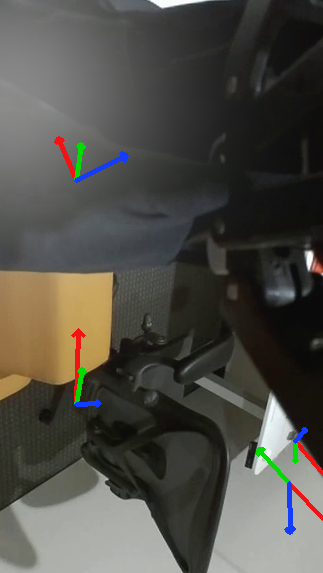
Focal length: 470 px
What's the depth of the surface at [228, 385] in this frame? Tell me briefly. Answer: Somewhere near 10.1 feet.
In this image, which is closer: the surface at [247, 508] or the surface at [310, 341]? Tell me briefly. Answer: It looks like the surface at [310, 341] is nearer.
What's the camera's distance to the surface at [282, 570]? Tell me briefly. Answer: Its depth is about 6.6 feet.
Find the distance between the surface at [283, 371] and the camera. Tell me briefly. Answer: Maybe 0.3 feet.
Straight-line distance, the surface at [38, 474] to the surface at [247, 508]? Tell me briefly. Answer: 3.3 feet
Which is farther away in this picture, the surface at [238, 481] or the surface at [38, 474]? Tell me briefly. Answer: That's the surface at [238, 481].
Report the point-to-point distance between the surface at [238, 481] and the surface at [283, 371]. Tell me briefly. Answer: Around 8.3 feet.
